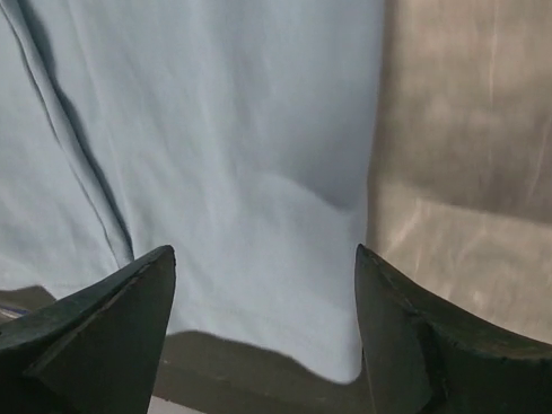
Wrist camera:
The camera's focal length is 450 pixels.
please estimate depth for the point at (141, 382)
[inches]
Answer: Roughly 4.5 inches.
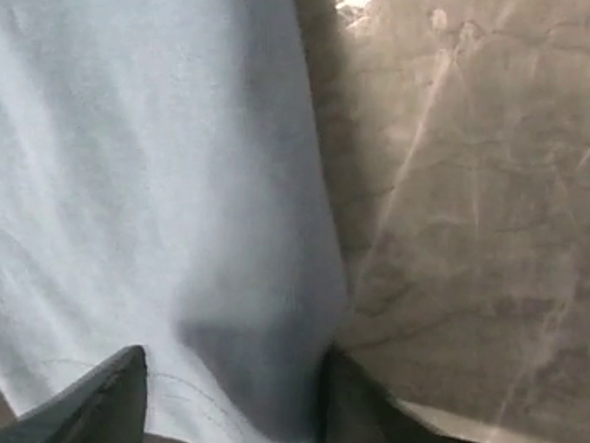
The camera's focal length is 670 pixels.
please estimate depth for the point at (171, 323)
[inches]
Answer: Roughly 5.9 inches.
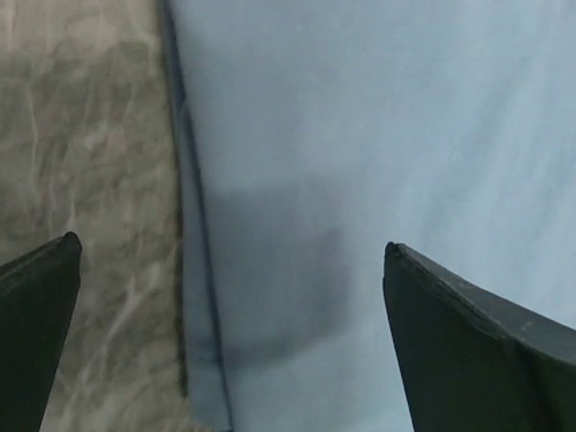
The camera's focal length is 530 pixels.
please estimate depth for the point at (15, 357)
[inches]
Answer: Roughly 4.3 inches.
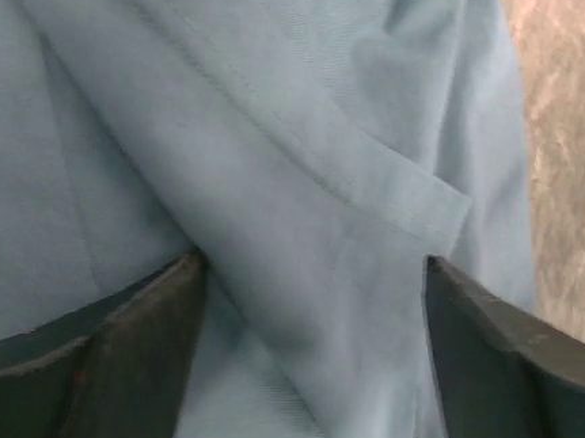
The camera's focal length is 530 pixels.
please estimate depth for the point at (411, 157)
[inches]
Answer: Roughly 7.8 inches.
